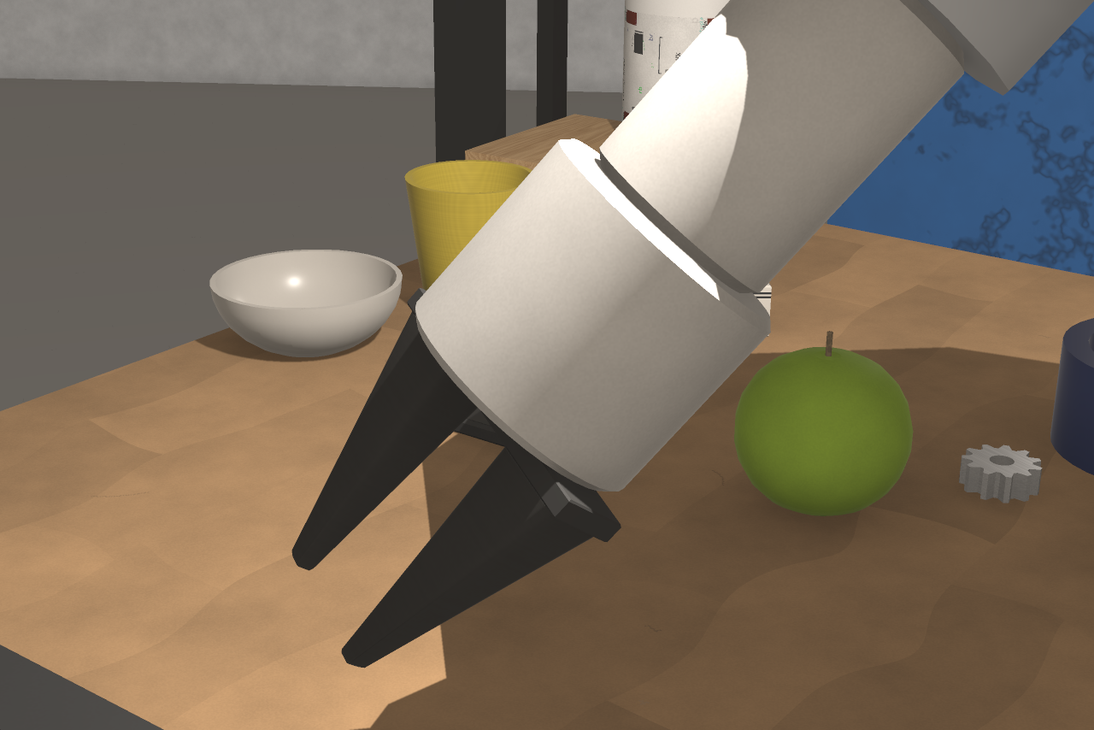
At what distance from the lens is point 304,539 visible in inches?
17.26

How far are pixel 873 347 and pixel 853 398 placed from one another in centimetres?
22.6

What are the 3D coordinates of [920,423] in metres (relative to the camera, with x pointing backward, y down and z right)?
(-0.771, 0.028, 0.176)

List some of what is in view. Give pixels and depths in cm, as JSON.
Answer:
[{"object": "gear", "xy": [1000, 473], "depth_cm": 69.3}]

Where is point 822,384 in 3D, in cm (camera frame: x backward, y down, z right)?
(-64.9, 0.8, 10.9)

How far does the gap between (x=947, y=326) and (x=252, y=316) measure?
37.5cm

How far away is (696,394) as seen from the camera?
0.392 m

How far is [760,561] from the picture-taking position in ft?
2.109

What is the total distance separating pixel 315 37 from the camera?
437.7 centimetres

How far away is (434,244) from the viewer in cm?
86.3

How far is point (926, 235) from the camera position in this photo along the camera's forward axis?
1422 millimetres

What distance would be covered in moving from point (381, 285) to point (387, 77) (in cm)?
361.6

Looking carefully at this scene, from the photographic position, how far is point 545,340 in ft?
1.231

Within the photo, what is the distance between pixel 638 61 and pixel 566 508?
61.8 centimetres

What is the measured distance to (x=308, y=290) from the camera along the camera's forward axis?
89.5 centimetres

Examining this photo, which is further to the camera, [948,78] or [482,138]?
[482,138]

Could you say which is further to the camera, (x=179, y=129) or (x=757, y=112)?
(x=179, y=129)

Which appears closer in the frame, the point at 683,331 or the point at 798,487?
the point at 683,331
